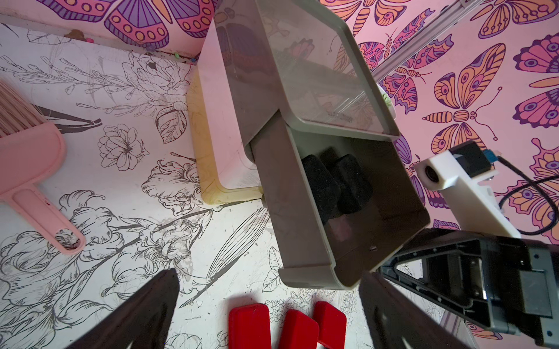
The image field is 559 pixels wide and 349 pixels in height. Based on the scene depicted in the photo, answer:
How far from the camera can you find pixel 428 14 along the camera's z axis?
0.54 m

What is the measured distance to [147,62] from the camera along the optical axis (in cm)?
33.2

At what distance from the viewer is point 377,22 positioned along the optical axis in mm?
510

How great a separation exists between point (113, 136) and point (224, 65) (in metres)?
0.18

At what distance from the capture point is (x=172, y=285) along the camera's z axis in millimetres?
88

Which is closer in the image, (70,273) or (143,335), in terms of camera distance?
(143,335)

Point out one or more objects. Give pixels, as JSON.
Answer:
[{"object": "pink brush", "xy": [30, 156]}]

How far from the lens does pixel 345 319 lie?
33.3cm

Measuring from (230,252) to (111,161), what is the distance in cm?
19.6

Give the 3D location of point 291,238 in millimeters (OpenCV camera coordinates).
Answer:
(16, 49, 152)

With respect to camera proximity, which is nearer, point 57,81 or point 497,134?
point 57,81

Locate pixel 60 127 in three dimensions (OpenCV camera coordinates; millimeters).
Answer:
(-254, -49, 237)

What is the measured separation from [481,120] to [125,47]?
0.85 m

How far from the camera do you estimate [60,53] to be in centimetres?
26.6

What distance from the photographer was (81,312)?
0.19m

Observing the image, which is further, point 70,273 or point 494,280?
point 70,273

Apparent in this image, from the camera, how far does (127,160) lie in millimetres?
264

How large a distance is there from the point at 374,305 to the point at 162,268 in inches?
9.62
